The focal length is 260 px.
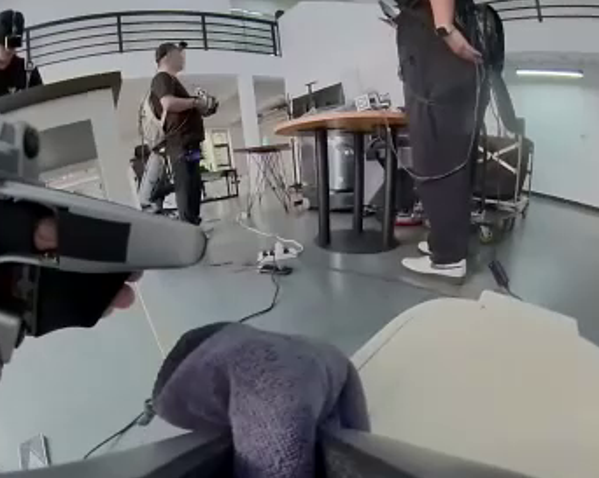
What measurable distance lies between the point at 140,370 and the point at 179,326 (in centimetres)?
25.4

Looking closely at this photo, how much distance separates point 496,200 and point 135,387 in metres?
2.835

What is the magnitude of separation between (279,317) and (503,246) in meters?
1.634

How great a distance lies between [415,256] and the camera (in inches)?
58.27

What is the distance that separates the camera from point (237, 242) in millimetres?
1957

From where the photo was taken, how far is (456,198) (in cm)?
103.1

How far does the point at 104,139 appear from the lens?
18.13 inches

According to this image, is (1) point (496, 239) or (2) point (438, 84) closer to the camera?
(2) point (438, 84)

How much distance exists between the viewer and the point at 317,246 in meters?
1.736

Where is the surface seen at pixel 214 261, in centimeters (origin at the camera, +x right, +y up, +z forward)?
(-52.7, -13.2, 158.8)

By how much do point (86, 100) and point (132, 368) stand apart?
74.2 centimetres

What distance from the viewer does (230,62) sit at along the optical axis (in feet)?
15.197

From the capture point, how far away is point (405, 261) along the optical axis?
128.7 centimetres

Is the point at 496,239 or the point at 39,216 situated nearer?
the point at 39,216

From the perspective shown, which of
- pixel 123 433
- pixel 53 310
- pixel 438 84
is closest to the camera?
pixel 53 310

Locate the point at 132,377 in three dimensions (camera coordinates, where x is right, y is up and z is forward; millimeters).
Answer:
(-503, -400, 625)

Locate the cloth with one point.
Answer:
[261, 398]

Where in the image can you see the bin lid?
[533, 398]

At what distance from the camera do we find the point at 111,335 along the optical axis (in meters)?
0.845
